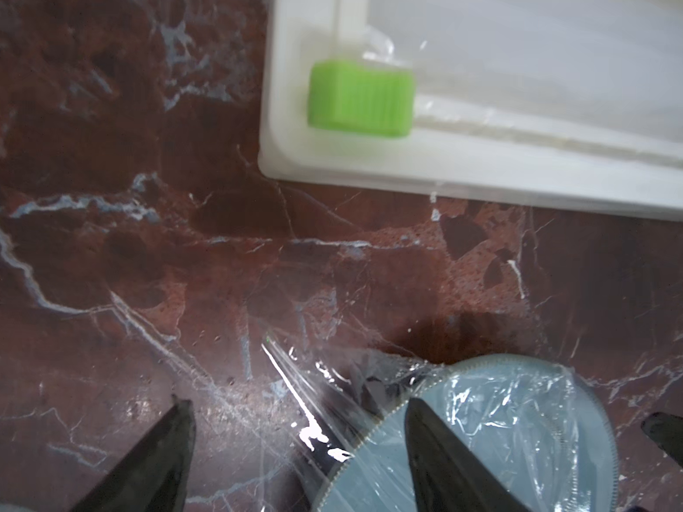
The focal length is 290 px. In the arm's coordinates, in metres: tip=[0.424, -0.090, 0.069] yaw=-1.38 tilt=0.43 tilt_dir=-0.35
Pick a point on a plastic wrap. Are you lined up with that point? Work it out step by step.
Plastic wrap: at (508, 404)
Where the gripper would land: (274, 341)
Gap right in the picture: about 0.138 m
Gap up in the picture: about -0.044 m
Picture right, in the arm's axes = (cos(yaw), sin(yaw)) = (cos(-1.38), sin(-1.38)) = (0.190, -0.982)
Picture up, in the arm's axes = (-sin(yaw), cos(yaw)) = (0.982, 0.190)
Move = gap right * picture right + gap up * picture up = 0.138 * (0.190, -0.982) + (-0.044) * (0.982, 0.190) = (-0.017, -0.144) m
Goal = tip + move = (0.424, -0.090) + (-0.017, -0.144) = (0.407, -0.234) m
Distance to move = sqrt((-0.017)^2 + (-0.144)^2) = 0.145 m
Lined up (within 0.02 m)? 0.145 >= 0.02, so no
